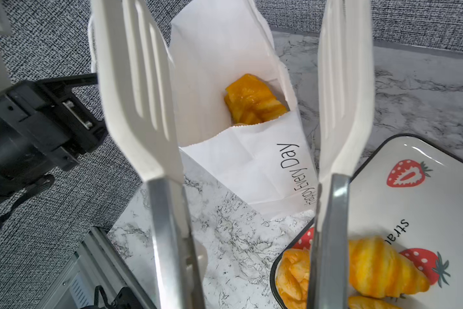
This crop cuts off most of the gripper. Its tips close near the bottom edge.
Q: how far sideways is the black-rimmed white strawberry-print tray seen at (462, 202) from the tool tip
(Unit: cm) Round it. Write numbers in words.
A: thirty centimetres to the right
Q: Estimate the camera's range to the black-rimmed white strawberry-print tray seen at (462, 202). (Unit: cm) Round it. Write numbers in words.
A: thirty-three centimetres
